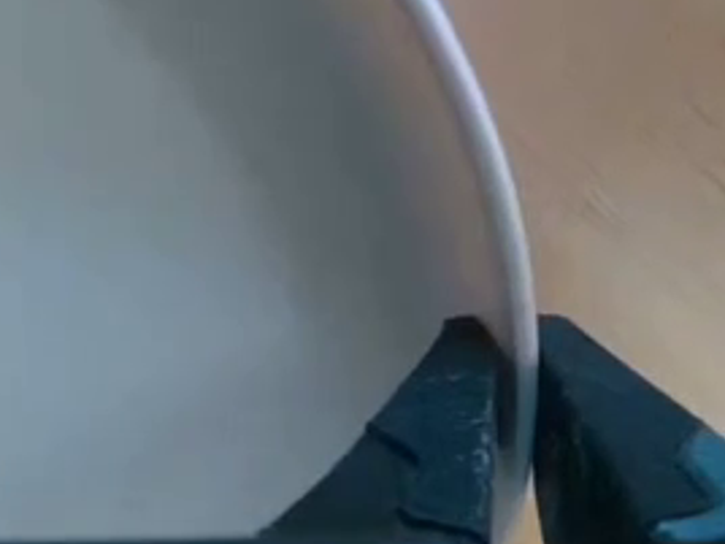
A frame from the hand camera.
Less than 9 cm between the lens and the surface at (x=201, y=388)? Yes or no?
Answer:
No.
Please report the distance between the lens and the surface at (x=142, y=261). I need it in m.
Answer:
0.114 m.
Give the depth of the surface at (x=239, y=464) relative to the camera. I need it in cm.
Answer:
12.6 cm.
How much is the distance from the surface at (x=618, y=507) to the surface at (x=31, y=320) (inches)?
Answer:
3.2 in.
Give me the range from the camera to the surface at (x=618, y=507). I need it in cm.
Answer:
6.7 cm.
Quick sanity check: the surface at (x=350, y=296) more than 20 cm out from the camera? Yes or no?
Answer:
No.
